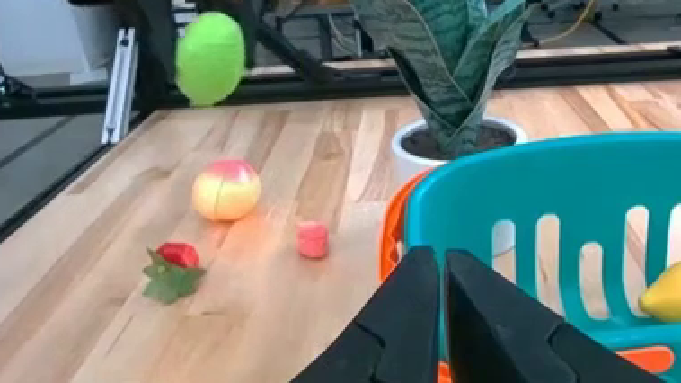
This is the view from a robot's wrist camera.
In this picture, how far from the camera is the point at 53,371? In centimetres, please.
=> Around 35.9 centimetres.
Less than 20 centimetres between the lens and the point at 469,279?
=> Yes.
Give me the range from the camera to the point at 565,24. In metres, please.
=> Around 3.341 metres.
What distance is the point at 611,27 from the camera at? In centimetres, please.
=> Around 321.2 centimetres.
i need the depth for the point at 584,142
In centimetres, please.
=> Around 28.7 centimetres.
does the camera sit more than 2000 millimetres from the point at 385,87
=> No.
